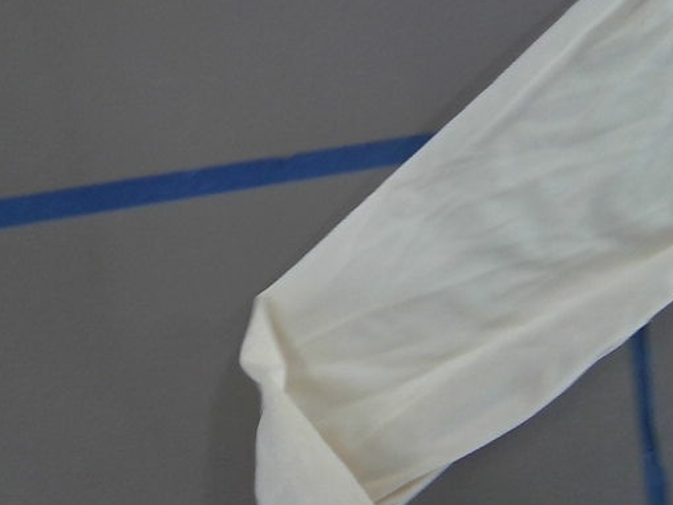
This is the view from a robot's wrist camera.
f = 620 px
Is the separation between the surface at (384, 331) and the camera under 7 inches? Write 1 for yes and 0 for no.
0

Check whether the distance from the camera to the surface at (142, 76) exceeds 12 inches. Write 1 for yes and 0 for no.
0

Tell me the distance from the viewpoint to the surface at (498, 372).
9.3 inches.

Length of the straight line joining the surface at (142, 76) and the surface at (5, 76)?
1.8 inches.

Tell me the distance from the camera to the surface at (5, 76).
8.5 inches.

